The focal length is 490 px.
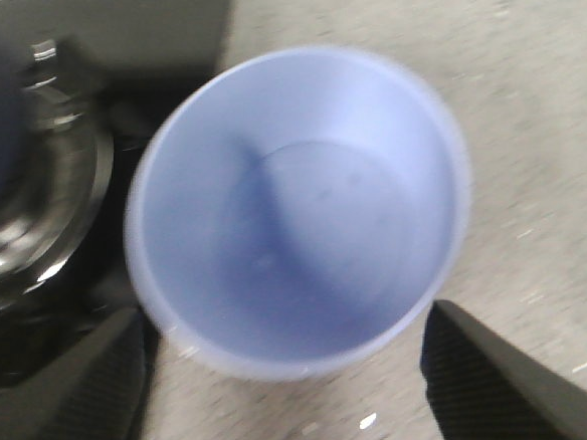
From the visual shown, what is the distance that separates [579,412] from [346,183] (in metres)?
0.212

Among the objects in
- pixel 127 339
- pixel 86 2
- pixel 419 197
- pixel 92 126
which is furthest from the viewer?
pixel 86 2

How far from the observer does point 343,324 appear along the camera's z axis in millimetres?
241

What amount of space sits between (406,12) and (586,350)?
0.738ft

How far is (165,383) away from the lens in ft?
0.896

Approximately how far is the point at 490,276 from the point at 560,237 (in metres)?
0.041

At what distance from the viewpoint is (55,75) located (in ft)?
0.979

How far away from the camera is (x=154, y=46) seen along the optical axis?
35.9 cm

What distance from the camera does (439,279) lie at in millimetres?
188

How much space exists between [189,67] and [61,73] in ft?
0.275

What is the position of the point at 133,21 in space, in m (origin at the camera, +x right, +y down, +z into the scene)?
(-0.122, -0.151, 0.373)

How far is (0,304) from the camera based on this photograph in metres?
0.300

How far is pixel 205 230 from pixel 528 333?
6.70 inches

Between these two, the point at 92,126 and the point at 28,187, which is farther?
the point at 92,126

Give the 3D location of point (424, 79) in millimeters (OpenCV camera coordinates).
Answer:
(81, -86, 302)

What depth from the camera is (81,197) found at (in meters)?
0.313

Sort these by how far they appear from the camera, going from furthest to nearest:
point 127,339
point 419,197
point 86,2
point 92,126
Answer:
point 86,2, point 92,126, point 419,197, point 127,339

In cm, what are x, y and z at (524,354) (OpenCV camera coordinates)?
(4.1, 2.4, 9.0)

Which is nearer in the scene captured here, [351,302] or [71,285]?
[351,302]

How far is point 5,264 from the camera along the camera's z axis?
0.992 ft

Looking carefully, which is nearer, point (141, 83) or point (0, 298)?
point (0, 298)

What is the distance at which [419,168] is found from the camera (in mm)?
233

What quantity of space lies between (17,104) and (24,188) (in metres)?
0.061
